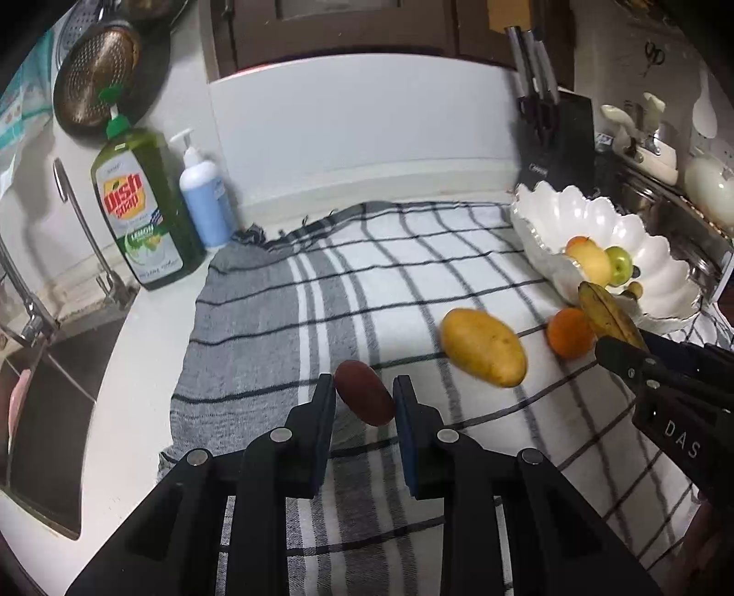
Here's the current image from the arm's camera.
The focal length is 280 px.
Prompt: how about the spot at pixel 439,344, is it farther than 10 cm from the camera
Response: yes

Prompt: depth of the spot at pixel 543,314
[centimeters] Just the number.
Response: 24.2

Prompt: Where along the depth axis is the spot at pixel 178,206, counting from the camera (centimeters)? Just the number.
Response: 29.3

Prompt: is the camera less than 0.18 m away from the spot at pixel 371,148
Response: no

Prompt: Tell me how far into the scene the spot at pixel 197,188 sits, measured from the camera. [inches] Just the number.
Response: 11.7

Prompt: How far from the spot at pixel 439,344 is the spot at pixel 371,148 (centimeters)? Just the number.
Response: 33.4

